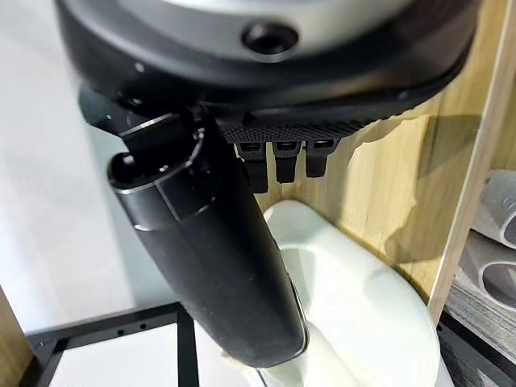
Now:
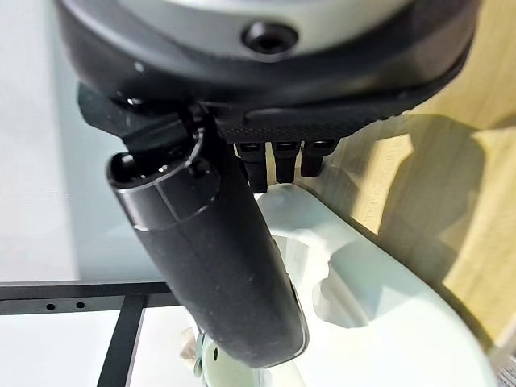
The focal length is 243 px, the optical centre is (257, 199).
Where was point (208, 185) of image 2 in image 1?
on the gripper
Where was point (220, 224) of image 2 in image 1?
on the gripper
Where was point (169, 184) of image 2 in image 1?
on the gripper
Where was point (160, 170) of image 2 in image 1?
on the gripper
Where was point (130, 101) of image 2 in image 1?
on the gripper
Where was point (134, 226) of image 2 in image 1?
on the gripper
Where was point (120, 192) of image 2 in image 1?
on the gripper
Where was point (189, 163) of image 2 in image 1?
on the gripper
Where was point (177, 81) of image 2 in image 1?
on the gripper
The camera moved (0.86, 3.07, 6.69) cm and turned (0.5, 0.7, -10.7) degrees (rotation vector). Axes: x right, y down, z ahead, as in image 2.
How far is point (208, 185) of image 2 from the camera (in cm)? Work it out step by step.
Match in image 1: it moves with the camera, so can't triangulate
Depth by eye ~ 5.7 cm
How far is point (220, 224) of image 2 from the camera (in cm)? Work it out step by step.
Match in image 1: it moves with the camera, so can't triangulate
Depth by eye ~ 6.2 cm
